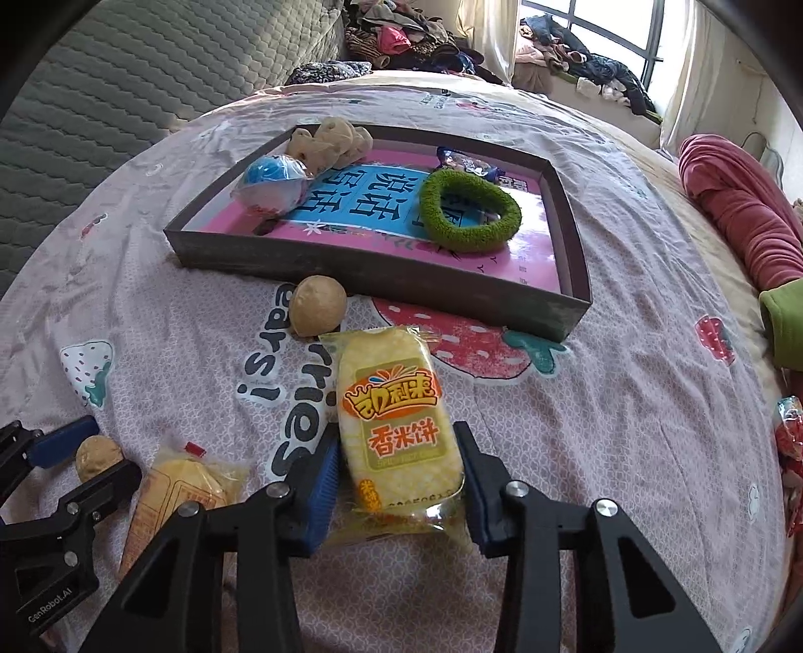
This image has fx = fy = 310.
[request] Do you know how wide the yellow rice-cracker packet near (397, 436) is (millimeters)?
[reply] About 37 mm
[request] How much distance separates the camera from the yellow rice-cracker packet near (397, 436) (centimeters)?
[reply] About 10 cm
